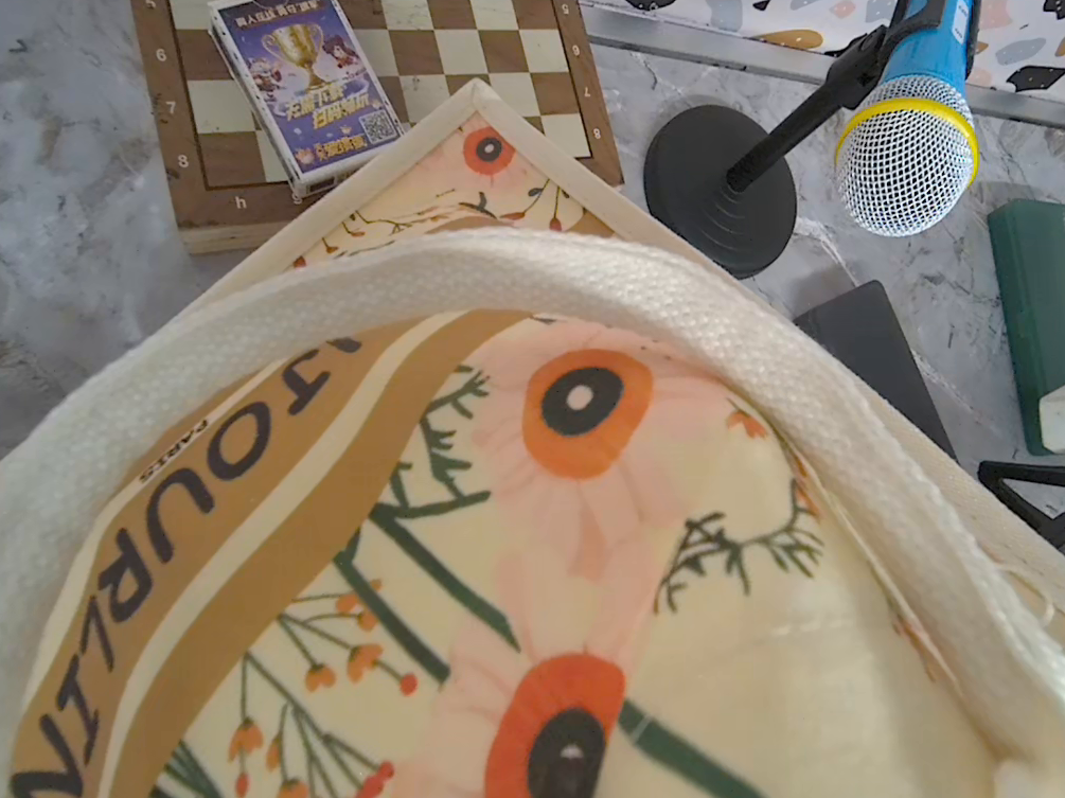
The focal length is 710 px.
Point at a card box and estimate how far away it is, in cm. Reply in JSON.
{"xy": [307, 82], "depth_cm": 34.4}
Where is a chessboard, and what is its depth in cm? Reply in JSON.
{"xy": [382, 54], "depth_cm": 37.8}
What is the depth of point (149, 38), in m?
0.34
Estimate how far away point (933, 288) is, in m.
0.56
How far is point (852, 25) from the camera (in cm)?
55.4
